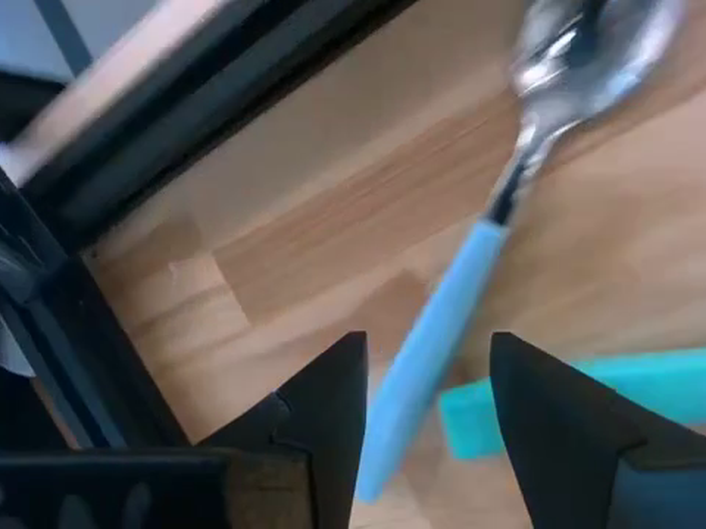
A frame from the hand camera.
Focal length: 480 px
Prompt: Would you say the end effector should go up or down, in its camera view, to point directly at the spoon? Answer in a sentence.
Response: Shift up.

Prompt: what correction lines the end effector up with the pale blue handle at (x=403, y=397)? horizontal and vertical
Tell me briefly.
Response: 0.5 cm to the left and 2.5 cm down.

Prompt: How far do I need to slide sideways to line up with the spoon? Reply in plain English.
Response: 3.8 cm to the right to line up with the spoon.

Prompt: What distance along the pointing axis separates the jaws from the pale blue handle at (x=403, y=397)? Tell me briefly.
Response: About 1.8 cm, forward only.

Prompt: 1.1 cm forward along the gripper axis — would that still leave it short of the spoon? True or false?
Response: true

